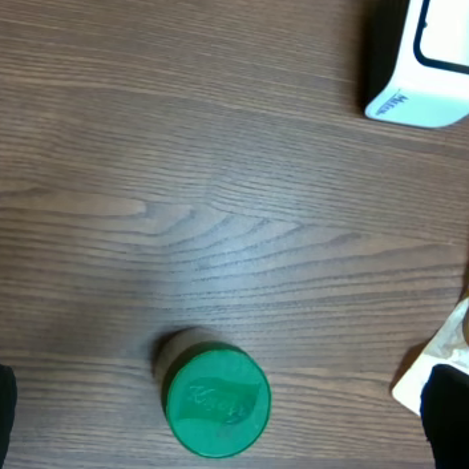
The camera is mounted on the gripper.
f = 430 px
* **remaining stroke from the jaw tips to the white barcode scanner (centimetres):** 28.9
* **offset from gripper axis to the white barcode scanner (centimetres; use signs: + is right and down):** (17.3, -6.8)
